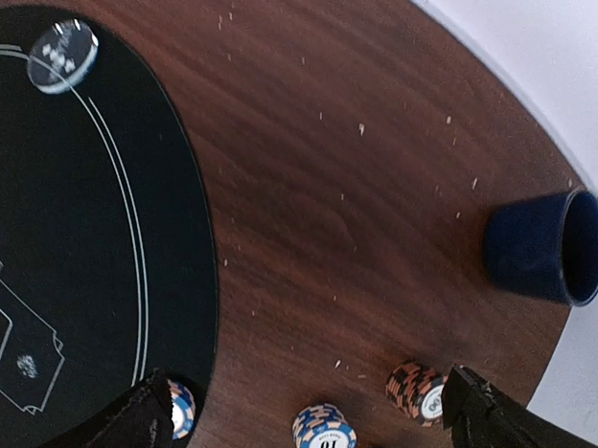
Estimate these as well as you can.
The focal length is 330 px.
- Guess how far the blue mug at pixel (545, 245) is from the lens. Answer in millimeters. Just the number.
= 177
- Check whether the distance from the camera to pixel (573, 110) is below 120 millimetres.
= No
- Which is the closer of the two, pixel (471, 438) or pixel (348, 94)?
= pixel (471, 438)
- Estimate the camera's range to pixel (223, 222). Answer in millimeters. Just the number.
= 206
- I need the actual distance from pixel (92, 338) to the blue mug at pixel (545, 245), not the on-screen one. Answer in millimeters. Just the number.
= 314
- Please determine how far apart pixel (573, 110) and pixel (223, 222) are. Answer in millimeters. Just the number.
= 365
- I want to know how far pixel (348, 94) is from pixel (471, 438). Answer in millimeters. Just the number.
= 226
